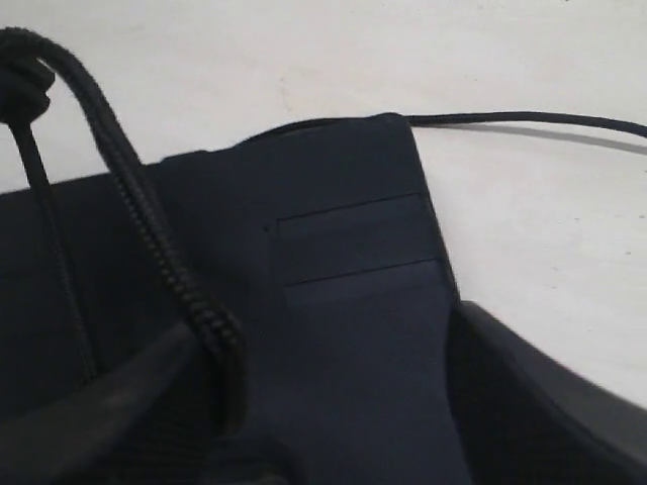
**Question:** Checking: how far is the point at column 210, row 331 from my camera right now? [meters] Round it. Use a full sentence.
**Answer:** Seen from the camera, the point at column 210, row 331 lies at a depth of 0.10 meters.

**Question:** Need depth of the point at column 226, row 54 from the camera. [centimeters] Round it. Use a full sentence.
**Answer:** The point at column 226, row 54 lies at roughly 43 centimeters from the camera.

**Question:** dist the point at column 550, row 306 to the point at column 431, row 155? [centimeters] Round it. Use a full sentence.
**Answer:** As the crow flies, the point at column 550, row 306 to the point at column 431, row 155 is 12 centimeters.

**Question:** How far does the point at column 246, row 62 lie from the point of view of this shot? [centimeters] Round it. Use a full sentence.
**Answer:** The point at column 246, row 62 appears at a camera distance of 42 centimeters.

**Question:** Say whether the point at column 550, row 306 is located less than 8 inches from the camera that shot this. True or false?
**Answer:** False

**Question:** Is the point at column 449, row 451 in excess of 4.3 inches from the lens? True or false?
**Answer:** True

